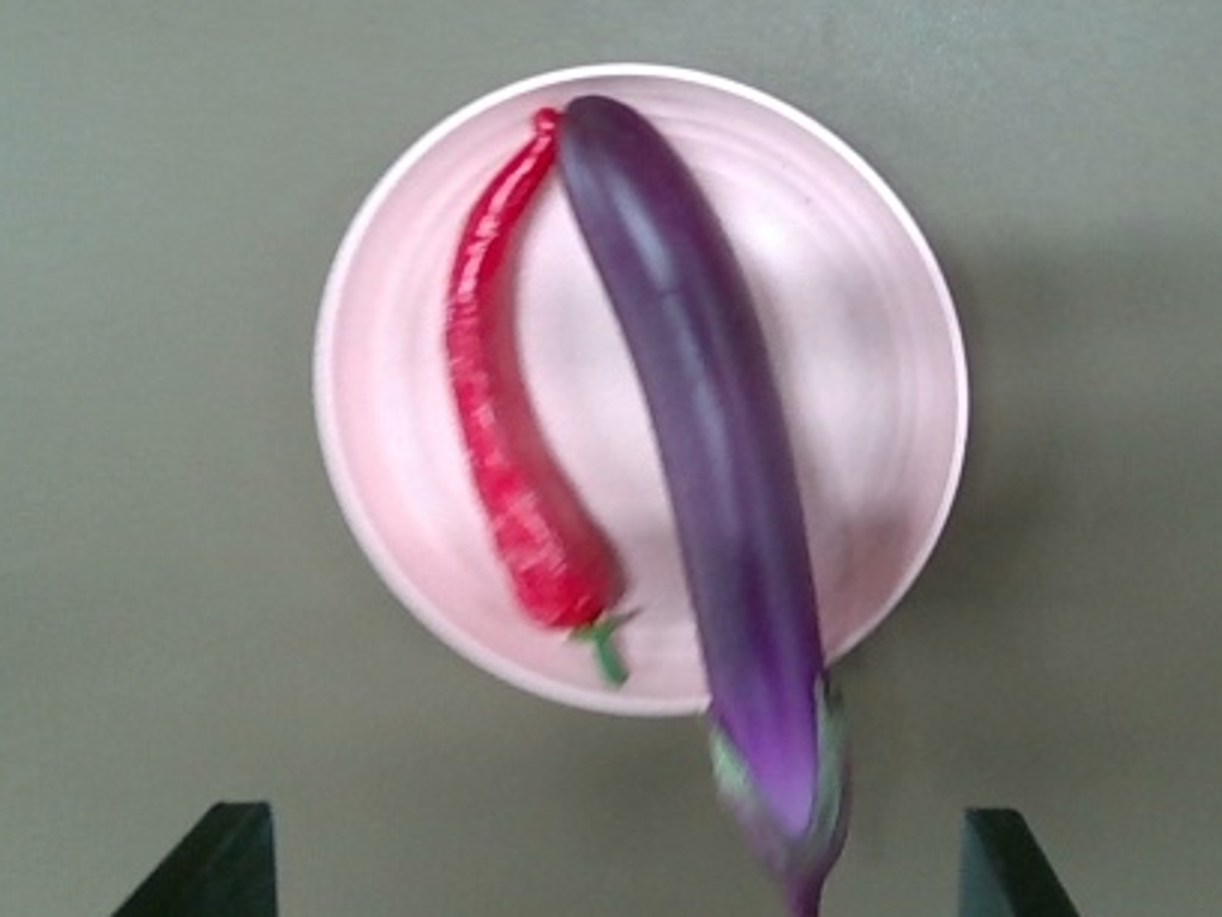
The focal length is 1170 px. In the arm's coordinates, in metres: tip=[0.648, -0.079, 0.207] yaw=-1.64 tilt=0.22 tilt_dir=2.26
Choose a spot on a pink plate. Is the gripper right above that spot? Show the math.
Pink plate: pixel (879, 340)
Where the gripper would land: (749, 485)
Offset right in the image ≈ 0.034 m
Offset up in the image ≈ 0.032 m
Image right, in the arm's axes = (cos(yaw), sin(yaw)) = (cos(-1.64), sin(-1.64)) = (-0.069, -0.998)
Image up, in the arm's axes = (-sin(yaw), cos(yaw)) = (0.998, -0.069)
Move = offset right × image right + offset up × image up = 0.034 × (-0.069, -0.998) + 0.032 × (0.998, -0.069) = (0.030, -0.036) m
New position = tip + move = (0.648, -0.079) + (0.030, -0.036) = (0.678, -0.115) m
Distance to move = √(0.030² + (-0.036)²) = 0.047 m
Lined up (within 0.02 m)? 0.047 ≥ 0.02, so no
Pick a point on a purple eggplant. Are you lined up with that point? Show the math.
Purple eggplant: pixel (699, 409)
Where the gripper would land: (749, 485)
Offset right in the image ≈ -0.013 m
Offset up in the image ≈ 0.021 m
Image right, in the arm's axes = (cos(yaw), sin(yaw)) = (cos(-1.64), sin(-1.64)) = (-0.069, -0.998)
Image up, in the arm's axes = (-sin(yaw), cos(yaw)) = (0.998, -0.069)
Move = offset right × image right + offset up × image up = -0.013 × (-0.069, -0.998) + 0.021 × (0.998, -0.069) = (0.022, 0.012) m
New position = tip + move = (0.648, -0.079) + (0.022, 0.012) = (0.670, -0.067) m
Distance to move = √(0.022² + 0.012²) = 0.025 m
Lined up (within 0.02 m)? 0.025 ≥ 0.02, so no
